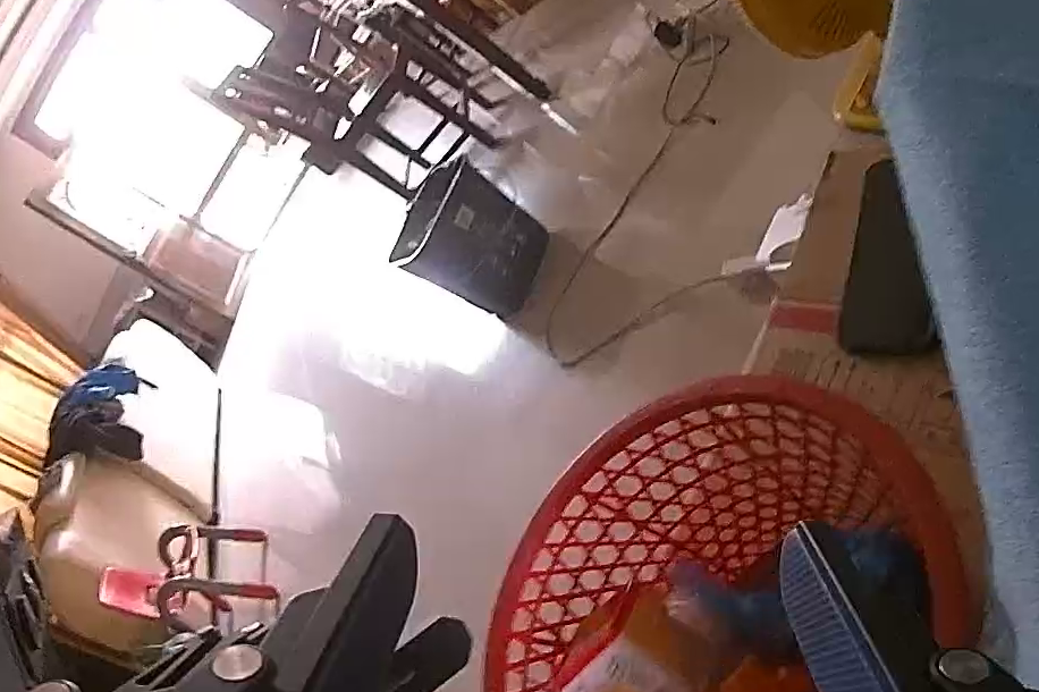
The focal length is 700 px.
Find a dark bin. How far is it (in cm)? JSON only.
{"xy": [467, 239], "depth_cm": 148.1}
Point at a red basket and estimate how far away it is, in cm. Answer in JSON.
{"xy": [714, 470], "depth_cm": 32.2}
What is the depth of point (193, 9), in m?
4.419
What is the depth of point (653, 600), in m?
0.312
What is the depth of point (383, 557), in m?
0.098
